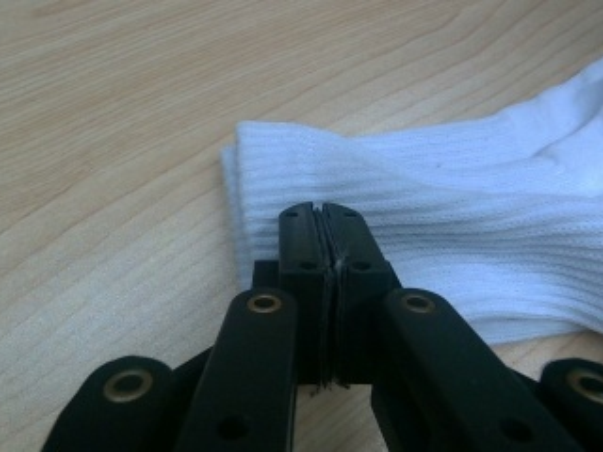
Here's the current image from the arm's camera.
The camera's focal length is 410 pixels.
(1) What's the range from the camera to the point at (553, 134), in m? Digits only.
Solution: 0.130
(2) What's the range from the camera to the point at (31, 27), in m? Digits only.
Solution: 0.164
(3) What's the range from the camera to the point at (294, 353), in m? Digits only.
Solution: 0.062
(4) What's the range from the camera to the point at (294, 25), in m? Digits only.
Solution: 0.165
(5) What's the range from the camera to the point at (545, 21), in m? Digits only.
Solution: 0.168
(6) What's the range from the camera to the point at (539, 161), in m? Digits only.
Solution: 0.122
